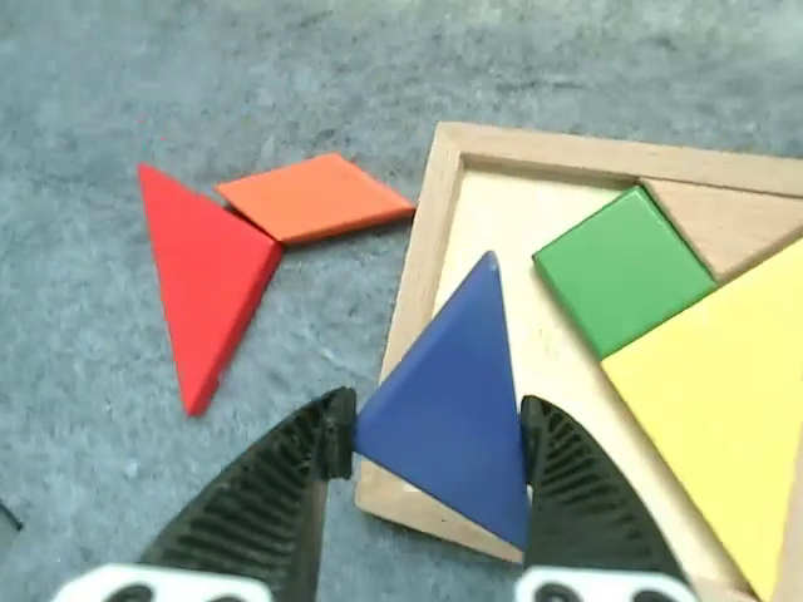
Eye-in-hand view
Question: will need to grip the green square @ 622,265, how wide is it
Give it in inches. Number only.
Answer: 1.4

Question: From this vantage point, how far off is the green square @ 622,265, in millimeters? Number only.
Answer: 157

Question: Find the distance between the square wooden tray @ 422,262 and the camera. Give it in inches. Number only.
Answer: 7.0

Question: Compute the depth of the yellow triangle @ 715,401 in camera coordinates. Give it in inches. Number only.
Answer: 5.7

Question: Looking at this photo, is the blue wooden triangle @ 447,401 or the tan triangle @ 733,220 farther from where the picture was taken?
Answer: tan triangle

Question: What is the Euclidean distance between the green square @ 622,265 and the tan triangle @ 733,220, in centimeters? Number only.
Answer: 3.0

